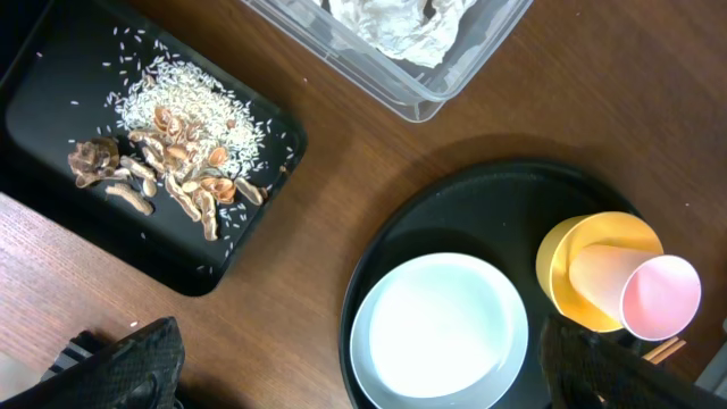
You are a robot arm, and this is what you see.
Q1. Measure how far the black tray located at (57,78) is from the gripper's fingertips. Use centimetres.
A1. roughly 39.0 centimetres

Q2. Measure how far the pink cup is from the gripper's fingertips. Use centimetres.
A2. roughly 32.8 centimetres

